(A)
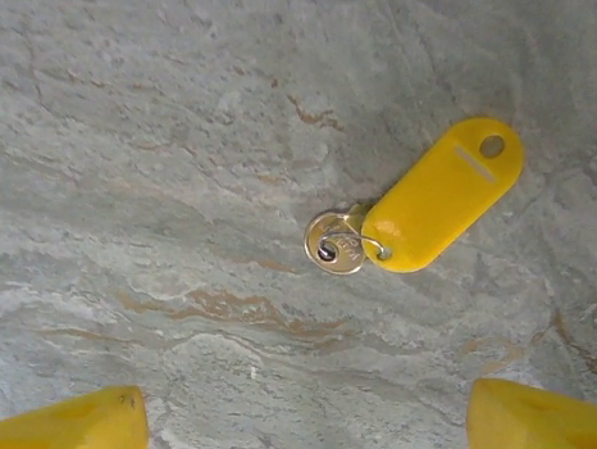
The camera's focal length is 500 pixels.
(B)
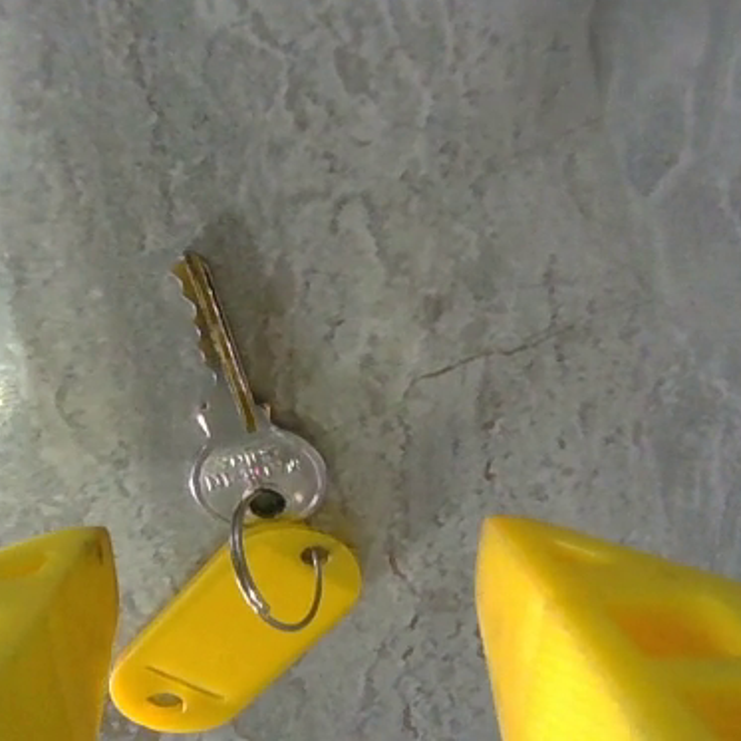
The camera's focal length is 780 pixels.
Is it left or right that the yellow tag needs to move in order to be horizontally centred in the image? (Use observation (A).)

left

